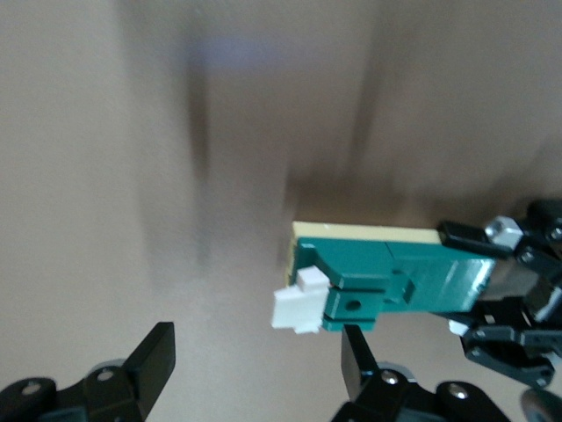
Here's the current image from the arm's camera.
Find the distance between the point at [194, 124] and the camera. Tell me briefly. Somewhere near 17.0 cm.
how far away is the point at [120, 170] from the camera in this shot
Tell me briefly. The camera is 17.8 cm from the point at [120, 170].
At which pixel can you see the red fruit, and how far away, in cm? This image doesn't seem to have a red fruit in it.
